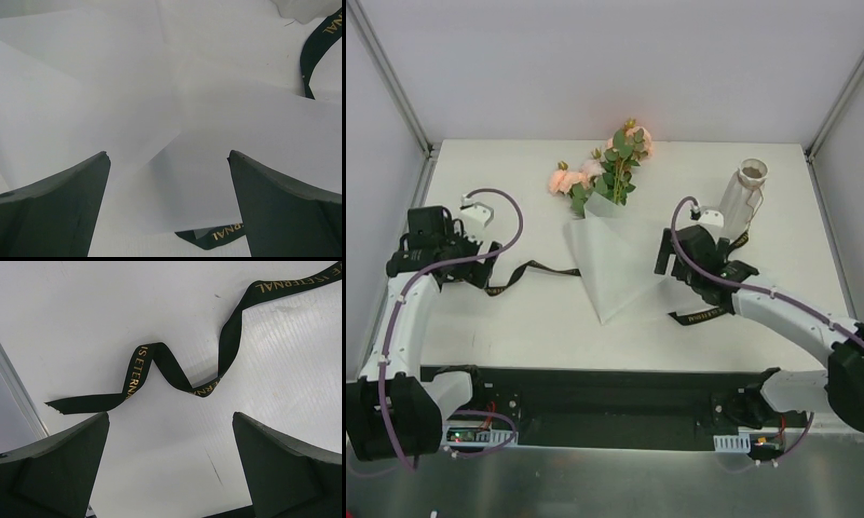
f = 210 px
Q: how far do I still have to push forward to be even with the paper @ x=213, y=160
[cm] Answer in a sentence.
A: The paper @ x=213, y=160 lies ahead of the gripper tips, along the gripper axis, by 4.7 cm.
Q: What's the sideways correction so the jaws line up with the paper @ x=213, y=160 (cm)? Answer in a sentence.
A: The lateral move that lines the hand up with the paper @ x=213, y=160 is 5.1 cm right.
